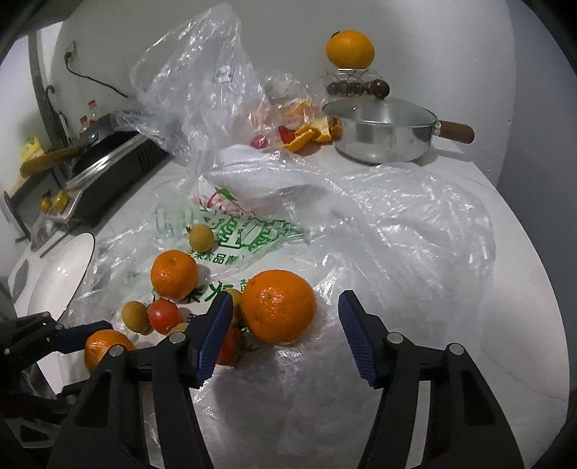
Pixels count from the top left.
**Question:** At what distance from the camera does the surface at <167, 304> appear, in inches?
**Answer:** 5.4 inches

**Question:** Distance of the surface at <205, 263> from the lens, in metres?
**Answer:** 0.191 metres

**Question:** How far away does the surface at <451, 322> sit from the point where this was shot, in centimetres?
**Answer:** 8.5 centimetres

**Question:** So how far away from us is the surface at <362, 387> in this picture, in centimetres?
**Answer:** 9.9 centimetres

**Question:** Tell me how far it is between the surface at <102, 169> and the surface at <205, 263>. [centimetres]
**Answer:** 29.1 centimetres

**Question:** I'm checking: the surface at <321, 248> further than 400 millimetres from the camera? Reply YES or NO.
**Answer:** NO

